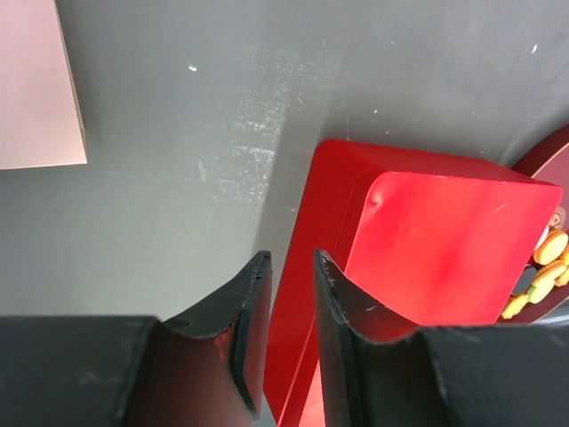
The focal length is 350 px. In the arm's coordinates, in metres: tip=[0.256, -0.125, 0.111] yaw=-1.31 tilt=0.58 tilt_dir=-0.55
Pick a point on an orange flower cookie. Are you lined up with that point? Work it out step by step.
Orange flower cookie: at (516, 302)
Spot straight below the gripper: (229, 180)
Error right in the picture ≈ 0.364 m
Error up in the picture ≈ -0.236 m
Picture right, in the arm's axes = (cos(yaw), sin(yaw)) = (cos(-1.31), sin(-1.31)) = (0.258, -0.966)
Picture up, in the arm's axes = (-sin(yaw), cos(yaw)) = (0.966, 0.258)
Move = error right × picture right + error up × picture up = 0.364 × (0.258, -0.966) + (-0.236) × (0.966, 0.258) = (-0.134, -0.413) m
Target = tip + move = (0.256, -0.125) + (-0.134, -0.413) = (0.122, -0.538) m
Length of the move = √((-0.134)² + (-0.413)²) = 0.434 m
Lined up (within 0.02 m)? 0.434 ≥ 0.02, so no
